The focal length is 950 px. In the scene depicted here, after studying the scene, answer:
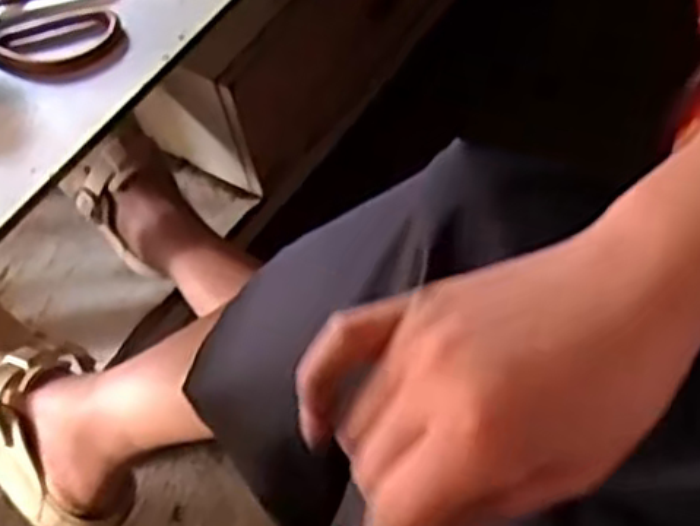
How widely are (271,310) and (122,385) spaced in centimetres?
15.8

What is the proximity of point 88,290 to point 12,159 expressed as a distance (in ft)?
1.237

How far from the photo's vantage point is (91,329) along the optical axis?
951 millimetres

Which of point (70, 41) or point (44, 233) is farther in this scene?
point (44, 233)

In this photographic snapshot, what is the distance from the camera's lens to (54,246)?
1028mm

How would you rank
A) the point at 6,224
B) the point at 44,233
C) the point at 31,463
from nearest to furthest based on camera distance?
the point at 6,224 < the point at 31,463 < the point at 44,233

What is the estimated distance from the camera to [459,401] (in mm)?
291

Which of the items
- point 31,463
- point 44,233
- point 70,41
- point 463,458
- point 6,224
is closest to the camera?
point 463,458

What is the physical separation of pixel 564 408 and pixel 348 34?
2.728 ft

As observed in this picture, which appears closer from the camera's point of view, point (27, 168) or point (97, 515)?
point (27, 168)

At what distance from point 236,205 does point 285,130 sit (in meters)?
0.164

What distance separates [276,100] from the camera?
1.097 metres

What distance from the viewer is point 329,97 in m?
1.128

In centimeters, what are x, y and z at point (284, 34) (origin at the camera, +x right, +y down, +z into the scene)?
(-7.3, -25.3, 103.3)

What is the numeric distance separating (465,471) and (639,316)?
74 millimetres

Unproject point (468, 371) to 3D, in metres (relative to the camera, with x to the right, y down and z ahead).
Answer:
(0.036, 0.033, 0.293)

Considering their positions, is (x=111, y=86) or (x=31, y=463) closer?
(x=111, y=86)

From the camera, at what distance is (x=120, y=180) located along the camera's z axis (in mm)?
873

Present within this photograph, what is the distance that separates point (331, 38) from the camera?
3.491 ft

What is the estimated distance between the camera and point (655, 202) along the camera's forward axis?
0.306 metres

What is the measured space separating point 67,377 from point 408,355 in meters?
0.495

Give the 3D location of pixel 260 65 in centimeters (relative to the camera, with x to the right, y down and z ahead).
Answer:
(-10.0, -22.2, 104.7)

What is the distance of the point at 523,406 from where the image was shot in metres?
0.290
